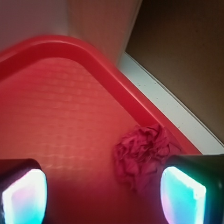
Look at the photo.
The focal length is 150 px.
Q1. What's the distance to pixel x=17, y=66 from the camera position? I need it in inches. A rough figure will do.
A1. about 5 in

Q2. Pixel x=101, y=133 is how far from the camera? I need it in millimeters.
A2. about 133 mm

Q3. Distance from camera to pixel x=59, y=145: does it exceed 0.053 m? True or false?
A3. true

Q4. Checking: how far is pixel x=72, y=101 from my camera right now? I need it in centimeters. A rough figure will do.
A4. about 14 cm

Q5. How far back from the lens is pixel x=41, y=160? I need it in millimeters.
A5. about 114 mm

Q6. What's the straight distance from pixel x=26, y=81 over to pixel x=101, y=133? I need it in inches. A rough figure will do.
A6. about 3 in

